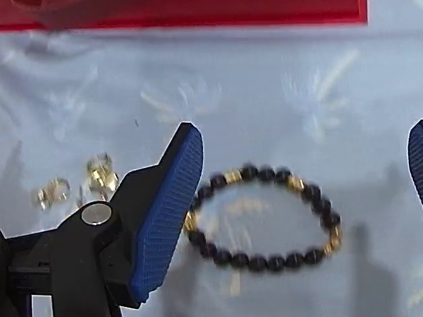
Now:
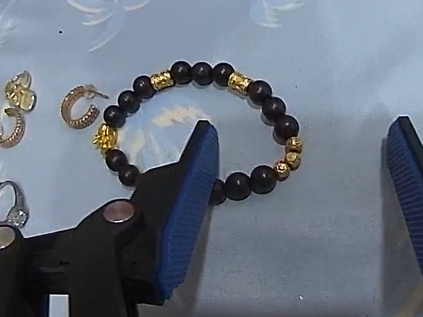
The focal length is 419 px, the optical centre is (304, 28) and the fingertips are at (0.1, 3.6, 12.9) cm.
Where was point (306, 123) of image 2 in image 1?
[345, 217]
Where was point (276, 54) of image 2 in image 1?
[323, 162]
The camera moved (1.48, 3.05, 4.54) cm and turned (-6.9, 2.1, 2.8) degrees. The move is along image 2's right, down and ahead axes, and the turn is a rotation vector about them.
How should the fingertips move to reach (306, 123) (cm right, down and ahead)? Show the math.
Match in image 1: (345, 217)
Lens distortion: too large to triangulate
Depth by eye ≈ 13.4 cm
Right of the camera = (x − centre x) × depth ÷ focal length = (306 − 304) × 13.4 ÷ 419 = 0.1 cm
Down from the camera = (y − centre y) × depth ÷ focal length = (123 − 28) × 13.4 ÷ 419 = 3.0 cm
Offset = (right, down, depth) − fingertips = (0.1, 3.0, 13.4) − (0.1, 3.6, 12.9) = (0.0, -0.6, 0.5) cm
If I closed now, would that point be between the fingertips? maybe
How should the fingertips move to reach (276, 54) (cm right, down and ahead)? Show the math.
Match in image 1: (323, 162)
Lens distortion: too large to triangulate
Depth by eye ≈ 15.2 cm
Right of the camera = (x − centre x) × depth ÷ focal length = (276 − 304) × 15.2 ÷ 419 = -1.0 cm
Down from the camera = (y − centre y) × depth ÷ focal length = (54 − 28) × 15.2 ÷ 419 = 0.9 cm
Offset = (right, down, depth) − fingertips = (-1.0, 0.9, 15.2) − (0.1, 3.6, 12.9) = (-1.1, -2.7, 2.3) cm
If I closed now, would that point be between the fingertips? no
